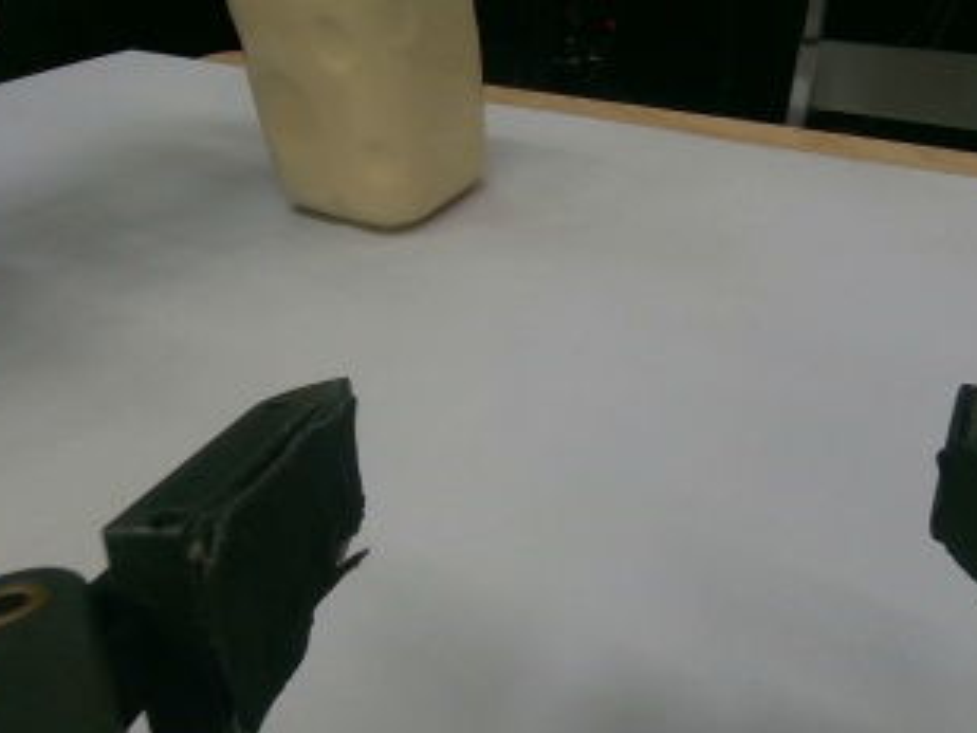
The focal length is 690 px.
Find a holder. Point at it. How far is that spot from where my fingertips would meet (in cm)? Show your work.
Where the fingertips would meet: pixel (630, 420), depth ≈ 11.2 cm
Holder: pixel (366, 109), depth ≈ 27.8 cm
Ahead = object depth - fingertip depth = 27.8 - 11.2 = 16.6 cm
Right of the fingertips ≈ -9.4 cm
Down from the fingertips ≈ -11.6 cm
Distance = sqrt(ahead^2 + right^2 + down^2) = sqrt(16.6^2 + (-9.4)^2 + (-11.6)^2) = 22.3 cm
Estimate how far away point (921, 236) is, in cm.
30.7
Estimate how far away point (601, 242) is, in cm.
30.8
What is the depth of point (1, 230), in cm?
32.6
